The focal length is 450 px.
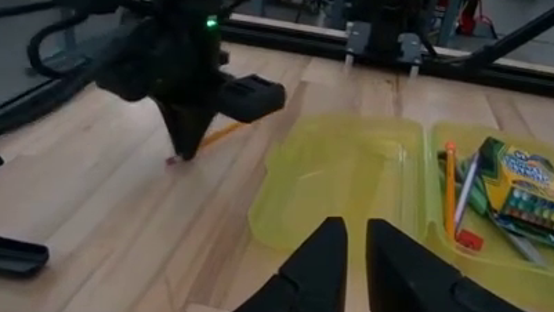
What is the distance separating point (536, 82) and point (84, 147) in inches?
26.03

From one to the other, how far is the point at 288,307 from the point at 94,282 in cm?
28.3

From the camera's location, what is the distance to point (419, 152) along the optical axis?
0.476m

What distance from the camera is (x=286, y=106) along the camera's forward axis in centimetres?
57.0

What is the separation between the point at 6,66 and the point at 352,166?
3.091 meters

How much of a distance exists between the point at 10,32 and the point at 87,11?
3.758m

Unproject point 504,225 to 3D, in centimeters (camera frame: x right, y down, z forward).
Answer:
(19.8, 6.0, 36.8)

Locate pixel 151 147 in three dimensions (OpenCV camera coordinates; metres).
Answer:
(-0.125, -0.009, 0.466)

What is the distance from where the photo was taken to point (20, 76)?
2.841 meters

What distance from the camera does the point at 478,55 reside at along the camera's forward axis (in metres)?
0.709

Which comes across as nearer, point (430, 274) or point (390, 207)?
point (430, 274)

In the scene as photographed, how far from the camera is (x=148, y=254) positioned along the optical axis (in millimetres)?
334

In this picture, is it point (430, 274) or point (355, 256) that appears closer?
point (430, 274)

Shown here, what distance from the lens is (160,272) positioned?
0.320 metres

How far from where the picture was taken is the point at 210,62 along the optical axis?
0.351m

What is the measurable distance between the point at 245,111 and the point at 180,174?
115 millimetres

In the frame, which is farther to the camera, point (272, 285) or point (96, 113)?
point (96, 113)

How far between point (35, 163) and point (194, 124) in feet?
0.503

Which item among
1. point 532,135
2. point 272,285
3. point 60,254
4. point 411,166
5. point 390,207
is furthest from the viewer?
point 532,135

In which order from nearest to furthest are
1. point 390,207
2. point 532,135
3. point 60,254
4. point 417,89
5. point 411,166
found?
1. point 60,254
2. point 390,207
3. point 411,166
4. point 532,135
5. point 417,89

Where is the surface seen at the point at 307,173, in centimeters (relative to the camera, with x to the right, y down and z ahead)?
(3.1, 1.7, 44.0)

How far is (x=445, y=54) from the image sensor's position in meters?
0.746

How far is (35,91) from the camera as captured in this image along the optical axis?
20.53 inches
